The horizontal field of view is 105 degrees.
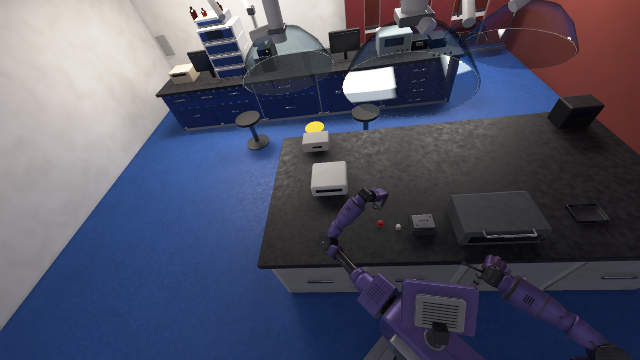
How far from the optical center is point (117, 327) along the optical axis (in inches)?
114.39

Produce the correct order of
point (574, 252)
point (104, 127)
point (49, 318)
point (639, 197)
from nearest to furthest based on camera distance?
1. point (574, 252)
2. point (639, 197)
3. point (49, 318)
4. point (104, 127)

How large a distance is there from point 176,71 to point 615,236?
6391 millimetres

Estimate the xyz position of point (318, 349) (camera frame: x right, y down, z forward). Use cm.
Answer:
(-1.5, 169.4, 246.0)

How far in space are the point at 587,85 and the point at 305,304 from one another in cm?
532.2

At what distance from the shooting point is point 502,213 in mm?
1926

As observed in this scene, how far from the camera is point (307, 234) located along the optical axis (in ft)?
7.532

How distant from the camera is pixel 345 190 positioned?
2465 mm

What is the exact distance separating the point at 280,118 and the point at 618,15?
5.302 meters

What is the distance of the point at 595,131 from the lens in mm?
2572

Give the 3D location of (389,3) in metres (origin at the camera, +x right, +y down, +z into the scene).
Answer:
(1.374, -3.490, 4.866)

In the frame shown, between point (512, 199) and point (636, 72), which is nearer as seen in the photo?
point (512, 199)

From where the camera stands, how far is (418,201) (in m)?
2.346

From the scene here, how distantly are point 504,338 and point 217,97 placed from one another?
548.6 cm

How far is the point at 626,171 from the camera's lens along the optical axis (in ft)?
7.279

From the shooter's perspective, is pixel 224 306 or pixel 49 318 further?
pixel 49 318

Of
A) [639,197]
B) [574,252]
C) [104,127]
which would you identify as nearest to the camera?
[574,252]

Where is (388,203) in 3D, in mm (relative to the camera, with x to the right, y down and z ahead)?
(663, 227, 2382)

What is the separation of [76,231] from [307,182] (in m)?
4.132

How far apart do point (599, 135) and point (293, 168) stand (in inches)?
126.89

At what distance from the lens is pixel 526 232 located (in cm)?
181.5

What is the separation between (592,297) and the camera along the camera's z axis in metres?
2.396

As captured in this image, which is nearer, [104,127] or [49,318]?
[49,318]
